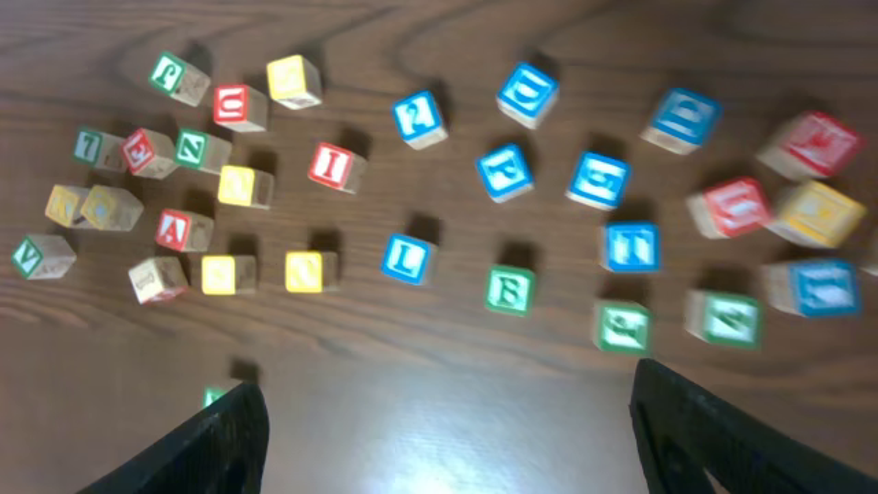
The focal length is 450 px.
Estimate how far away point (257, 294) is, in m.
0.384
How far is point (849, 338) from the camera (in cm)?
28.9
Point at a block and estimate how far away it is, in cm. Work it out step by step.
Position in the image: (687, 115)
Endpoints: (658, 108), (707, 136)
Size in pixels = sqrt((707 - 658)^2 + (136 - 108)^2) = 56 px
Physical size ≈ 3.5 cm
Distance from the camera = focal length * physical size / size in pixels = 450 * 3.5 / 56 = 28.1 cm
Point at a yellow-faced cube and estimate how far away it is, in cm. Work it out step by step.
Position in the image: (818, 213)
Endpoints: (803, 245), (830, 190)
Size in pixels = sqrt((830 - 803)^2 + (245 - 190)^2) = 61 px
Physical size ≈ 3.6 cm
Distance from the camera = focal length * physical size / size in pixels = 450 * 3.6 / 61 = 26.6 cm
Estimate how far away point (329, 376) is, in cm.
36.8
